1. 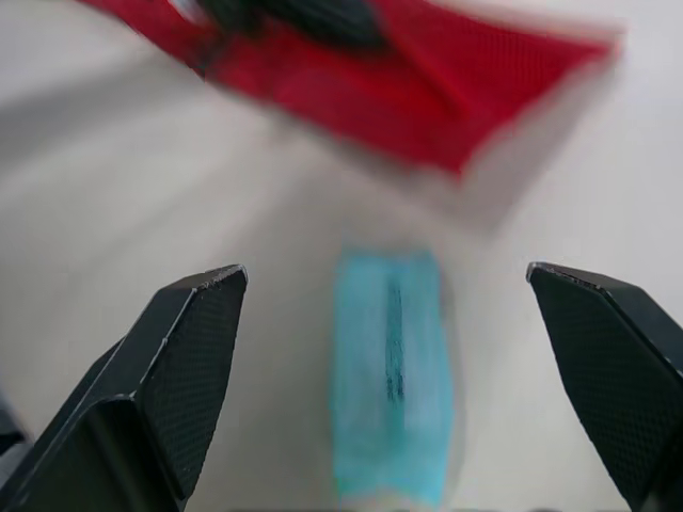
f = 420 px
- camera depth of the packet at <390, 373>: 162 millimetres
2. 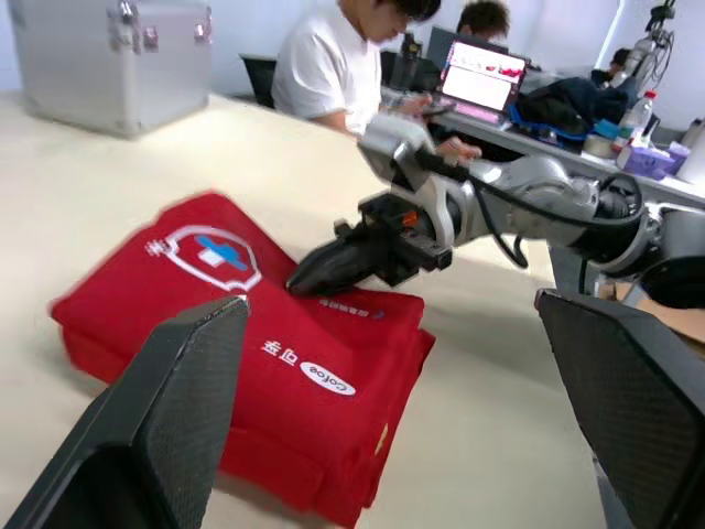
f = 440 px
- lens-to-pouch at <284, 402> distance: 193 millimetres
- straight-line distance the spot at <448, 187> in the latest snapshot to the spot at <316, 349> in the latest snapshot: 167 millimetres
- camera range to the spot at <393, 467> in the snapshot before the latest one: 157 millimetres
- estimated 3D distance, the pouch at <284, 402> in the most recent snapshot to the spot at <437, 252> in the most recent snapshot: 147 millimetres
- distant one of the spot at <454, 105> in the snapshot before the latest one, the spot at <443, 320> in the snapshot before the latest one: The spot at <454, 105> in the snapshot before the latest one
